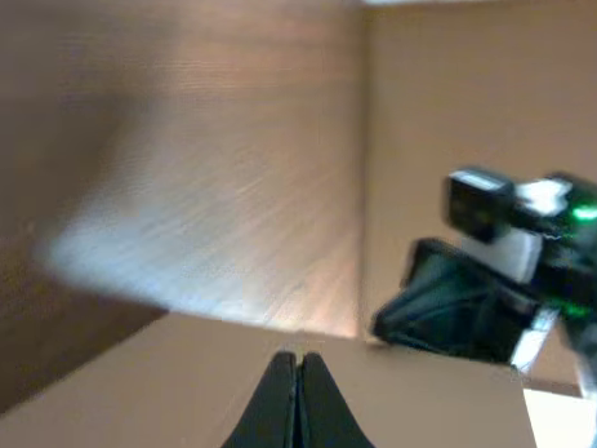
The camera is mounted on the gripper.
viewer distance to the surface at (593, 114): 26.7 in.
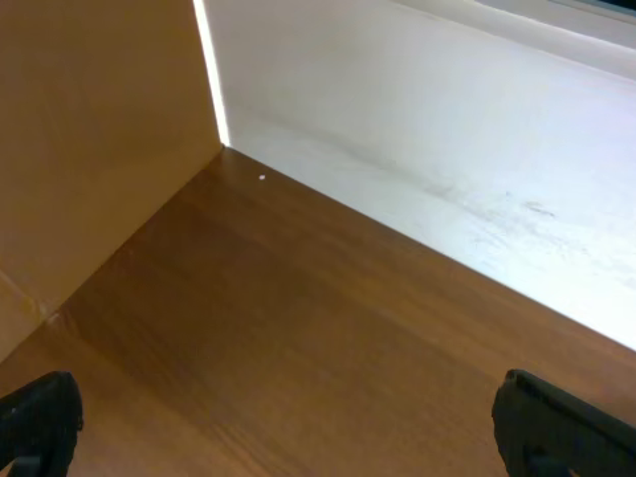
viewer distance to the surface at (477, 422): 22.4 in.
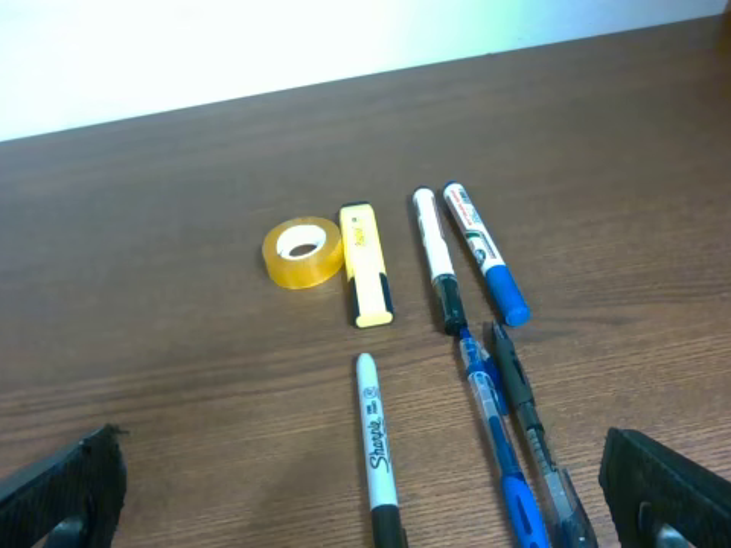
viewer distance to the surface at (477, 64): 22.4 in.
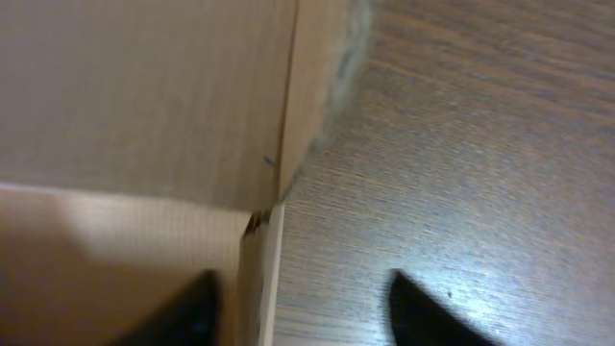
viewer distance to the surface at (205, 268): 6.7 in.
